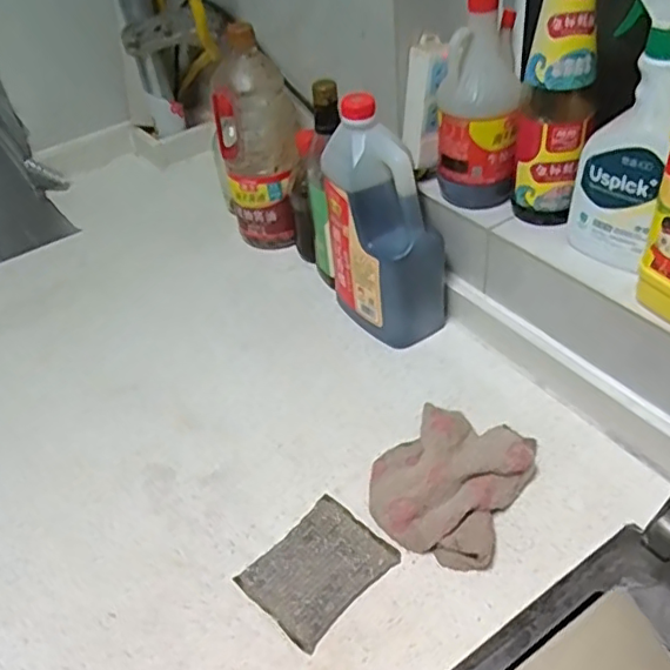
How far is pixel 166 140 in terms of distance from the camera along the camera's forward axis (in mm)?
1299

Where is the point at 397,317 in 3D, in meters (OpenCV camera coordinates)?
(0.071, -0.019, 0.755)

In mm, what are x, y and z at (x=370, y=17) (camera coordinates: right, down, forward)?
(38, -337, 706)

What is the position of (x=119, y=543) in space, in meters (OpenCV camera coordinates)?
(-0.203, 0.197, 0.627)

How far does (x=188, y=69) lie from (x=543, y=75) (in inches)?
33.85

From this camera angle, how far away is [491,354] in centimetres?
75.3

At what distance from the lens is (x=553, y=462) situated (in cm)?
64.4

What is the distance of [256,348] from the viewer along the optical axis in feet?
2.679

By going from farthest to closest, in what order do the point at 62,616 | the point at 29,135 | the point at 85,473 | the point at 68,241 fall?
the point at 29,135 → the point at 68,241 → the point at 85,473 → the point at 62,616

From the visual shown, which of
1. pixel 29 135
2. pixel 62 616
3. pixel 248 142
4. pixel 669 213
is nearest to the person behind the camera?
pixel 669 213

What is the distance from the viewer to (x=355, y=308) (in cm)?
79.5

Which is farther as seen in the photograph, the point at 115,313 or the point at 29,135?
the point at 29,135

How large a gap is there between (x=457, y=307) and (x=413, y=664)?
0.420 metres

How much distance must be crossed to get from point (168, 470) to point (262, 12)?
2.234 feet

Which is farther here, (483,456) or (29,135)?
(29,135)

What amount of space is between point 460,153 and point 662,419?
1.071ft

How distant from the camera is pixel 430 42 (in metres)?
0.703

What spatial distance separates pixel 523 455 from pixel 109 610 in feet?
1.274

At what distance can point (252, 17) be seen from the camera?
966 millimetres

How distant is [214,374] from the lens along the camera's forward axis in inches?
30.93

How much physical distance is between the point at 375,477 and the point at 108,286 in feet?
1.919

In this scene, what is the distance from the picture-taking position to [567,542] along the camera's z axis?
58.0 cm

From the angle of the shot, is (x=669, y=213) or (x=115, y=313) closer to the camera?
(x=669, y=213)
